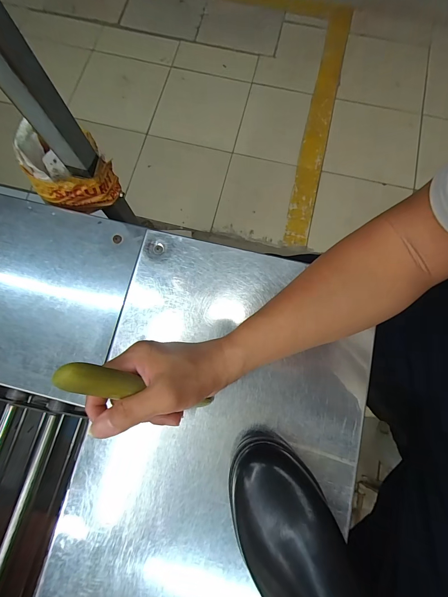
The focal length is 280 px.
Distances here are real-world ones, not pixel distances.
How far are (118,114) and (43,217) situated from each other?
1135 mm

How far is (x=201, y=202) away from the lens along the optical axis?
1.19 metres

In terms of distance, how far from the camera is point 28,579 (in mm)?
695

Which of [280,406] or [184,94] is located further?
[184,94]

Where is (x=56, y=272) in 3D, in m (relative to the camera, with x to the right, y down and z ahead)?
(-0.210, -0.033, 0.353)

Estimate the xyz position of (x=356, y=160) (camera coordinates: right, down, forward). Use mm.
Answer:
(578, -602, 1228)

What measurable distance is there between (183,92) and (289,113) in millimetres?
499

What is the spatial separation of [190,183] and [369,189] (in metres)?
0.77

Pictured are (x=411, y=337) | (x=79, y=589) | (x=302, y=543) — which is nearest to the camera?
(x=302, y=543)

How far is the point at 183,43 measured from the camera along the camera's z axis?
131.5 cm

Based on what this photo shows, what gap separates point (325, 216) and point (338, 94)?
58.6cm

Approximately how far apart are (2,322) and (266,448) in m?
0.34

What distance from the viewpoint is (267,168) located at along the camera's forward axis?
122.9cm

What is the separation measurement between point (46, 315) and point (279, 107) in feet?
4.58

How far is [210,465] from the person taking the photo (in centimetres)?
30.8

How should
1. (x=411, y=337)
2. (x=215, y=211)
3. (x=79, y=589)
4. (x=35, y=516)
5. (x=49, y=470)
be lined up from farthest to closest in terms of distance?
(x=215, y=211) > (x=49, y=470) > (x=35, y=516) > (x=411, y=337) > (x=79, y=589)

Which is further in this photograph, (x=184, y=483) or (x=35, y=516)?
(x=35, y=516)

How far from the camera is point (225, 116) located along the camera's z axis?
132.6cm

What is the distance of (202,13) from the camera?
4.258 feet

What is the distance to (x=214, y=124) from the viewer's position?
1323 millimetres

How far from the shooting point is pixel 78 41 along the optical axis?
122.6 centimetres

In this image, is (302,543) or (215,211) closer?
(302,543)

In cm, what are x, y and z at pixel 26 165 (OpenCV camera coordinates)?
(-24.5, -16.5, 34.9)
